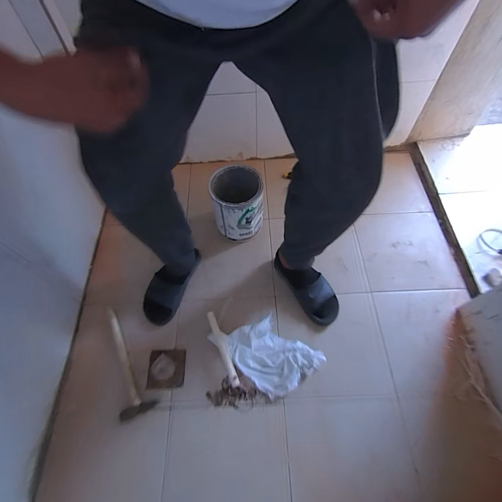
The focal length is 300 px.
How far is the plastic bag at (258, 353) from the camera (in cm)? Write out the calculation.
Endpoints: (221, 359), (326, 359)
Actual size ≈ 29.7 cm
Size in pixels = 326 − 221 = 105 px
Distance = focal length × actual size ÷ size in pixels = 300 × 29.7 ÷ 105 = 84.9 cm
